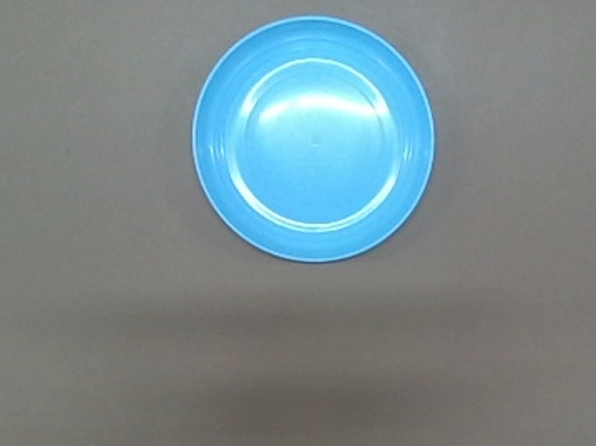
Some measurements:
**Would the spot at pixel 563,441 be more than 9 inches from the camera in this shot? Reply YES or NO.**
YES.

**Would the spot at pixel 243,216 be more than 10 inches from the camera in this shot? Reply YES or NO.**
YES.

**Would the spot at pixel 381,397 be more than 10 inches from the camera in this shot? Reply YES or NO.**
YES.

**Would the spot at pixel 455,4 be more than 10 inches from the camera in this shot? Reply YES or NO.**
YES.

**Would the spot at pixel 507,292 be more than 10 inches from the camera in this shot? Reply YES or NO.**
YES.

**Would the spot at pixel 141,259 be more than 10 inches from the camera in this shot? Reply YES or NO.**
YES.

